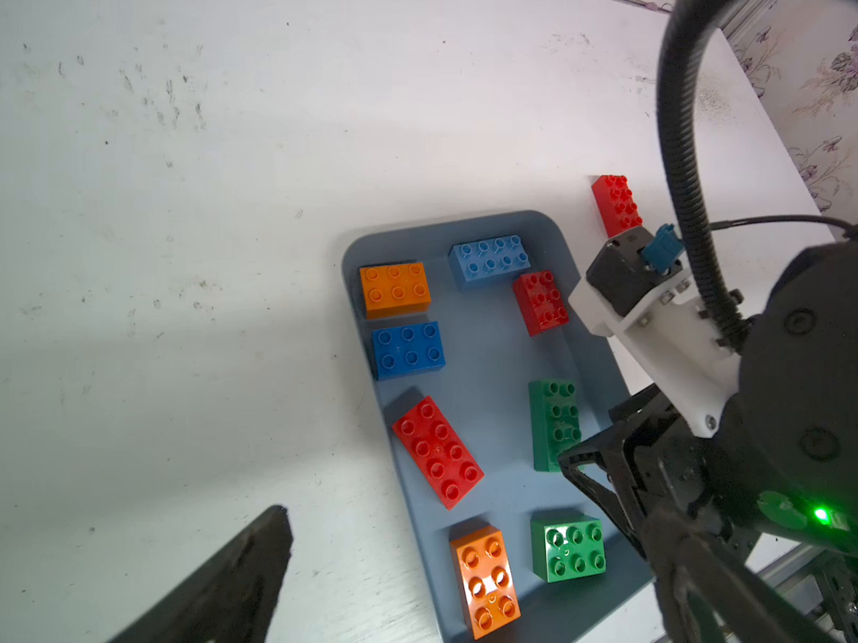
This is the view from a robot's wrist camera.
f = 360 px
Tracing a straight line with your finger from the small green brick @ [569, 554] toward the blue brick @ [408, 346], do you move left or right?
left
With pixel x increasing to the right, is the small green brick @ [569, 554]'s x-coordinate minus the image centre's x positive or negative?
positive
